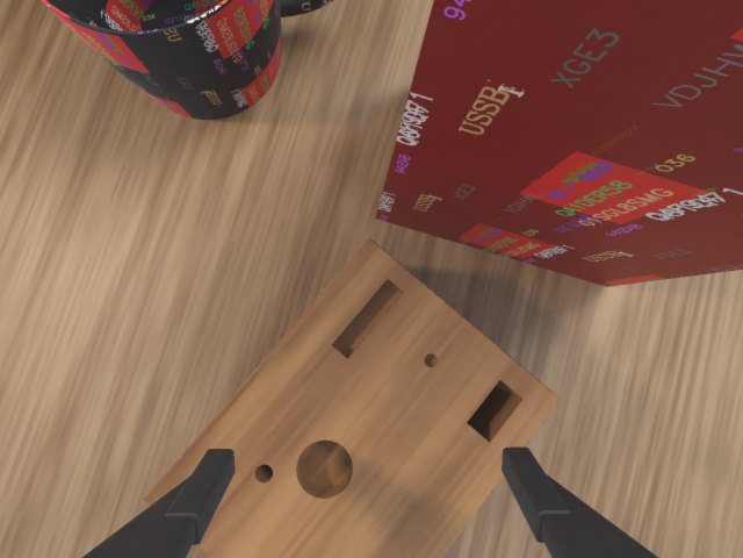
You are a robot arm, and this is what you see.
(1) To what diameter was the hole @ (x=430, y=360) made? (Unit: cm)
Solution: 0.5
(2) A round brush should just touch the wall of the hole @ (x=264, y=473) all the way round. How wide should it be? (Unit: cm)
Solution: 0.6
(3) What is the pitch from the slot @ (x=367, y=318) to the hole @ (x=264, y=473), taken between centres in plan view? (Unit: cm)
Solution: 6.8
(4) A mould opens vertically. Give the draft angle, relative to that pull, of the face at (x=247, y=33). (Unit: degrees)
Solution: 4
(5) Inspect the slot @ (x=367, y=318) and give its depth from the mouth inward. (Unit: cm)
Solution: 0.7
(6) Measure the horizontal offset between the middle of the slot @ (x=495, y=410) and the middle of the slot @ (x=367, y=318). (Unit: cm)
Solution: 6.0
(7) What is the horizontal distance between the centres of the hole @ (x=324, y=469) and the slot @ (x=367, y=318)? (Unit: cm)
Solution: 5.7
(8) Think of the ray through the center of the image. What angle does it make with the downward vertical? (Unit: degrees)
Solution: 6
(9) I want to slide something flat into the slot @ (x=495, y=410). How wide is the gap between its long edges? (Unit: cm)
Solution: 1.1
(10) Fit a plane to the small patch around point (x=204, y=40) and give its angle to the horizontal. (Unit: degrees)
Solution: 88
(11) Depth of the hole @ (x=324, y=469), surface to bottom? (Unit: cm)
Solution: 1.1
